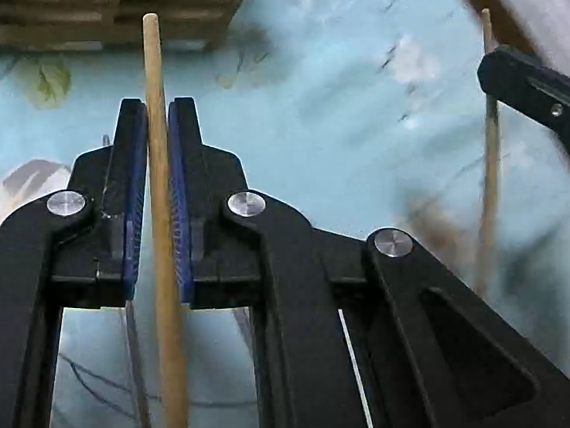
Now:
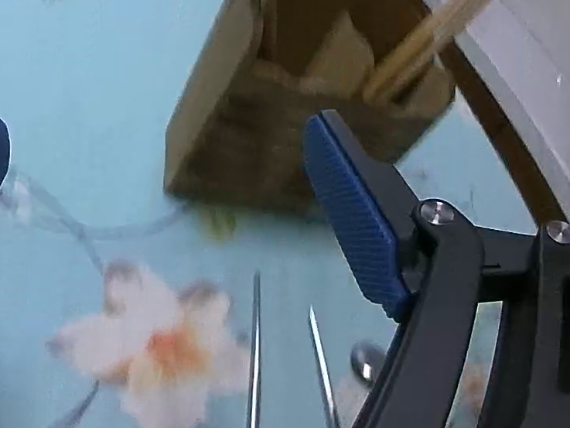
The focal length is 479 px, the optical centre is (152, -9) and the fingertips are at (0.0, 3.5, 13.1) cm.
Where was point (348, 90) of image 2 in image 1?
out of view
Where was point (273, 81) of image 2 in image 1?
out of view
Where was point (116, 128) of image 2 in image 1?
out of view
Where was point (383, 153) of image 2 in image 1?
out of view
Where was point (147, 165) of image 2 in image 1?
out of view
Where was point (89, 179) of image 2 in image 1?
out of view
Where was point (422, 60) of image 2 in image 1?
out of view
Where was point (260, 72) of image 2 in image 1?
out of view
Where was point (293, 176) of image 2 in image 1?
[122, 3]
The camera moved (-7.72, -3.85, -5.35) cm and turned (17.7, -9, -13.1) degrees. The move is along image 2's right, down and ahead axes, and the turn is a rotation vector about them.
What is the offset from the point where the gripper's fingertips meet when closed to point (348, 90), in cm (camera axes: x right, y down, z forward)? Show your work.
Match in image 1: out of view, so can't triangulate
Depth ≈ 24.0 cm
Right of the camera ≈ 10.6 cm
Down from the camera ≈ 5.4 cm
Offset = (right, down, depth) − fingertips = (10.6, 5.4, 24.0) − (0.0, 3.5, 13.1) = (10.6, 1.9, 10.9) cm
Would closing now pinch that exact spot? no
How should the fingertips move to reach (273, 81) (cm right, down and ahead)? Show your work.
Match in image 1: out of view, so can't triangulate
Depth ≈ 23.3 cm
Right of the camera ≈ 6.1 cm
Down from the camera ≈ 4.6 cm
Offset = (right, down, depth) − fingertips = (6.1, 4.6, 23.3) − (0.0, 3.5, 13.1) = (6.1, 1.1, 10.2) cm
Would closing now pinch that exact spot? no
